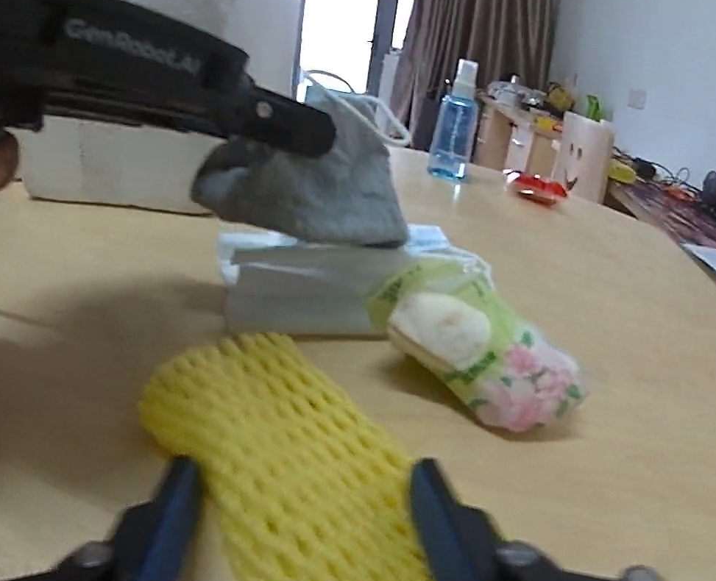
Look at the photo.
- Please report the distance between the lens and the spot at pixel (330, 32). No need to be exact. Write numbers in words.
- Three thousand three hundred ninety millimetres
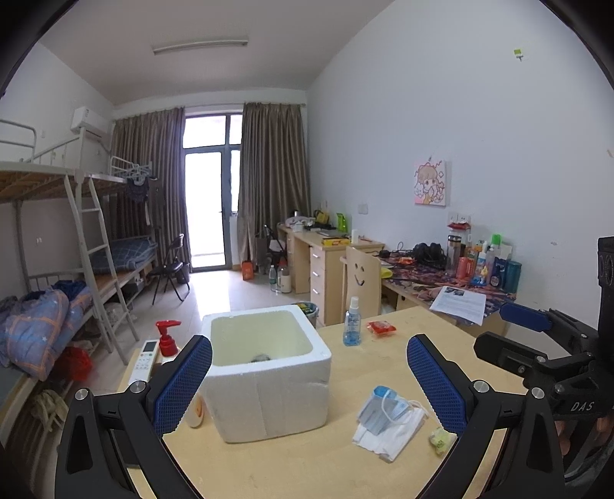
- Please report the distance between the lens and the spot at pixel (438, 269). No need to be exact. Write numbers in words.
- One thousand two hundred millimetres
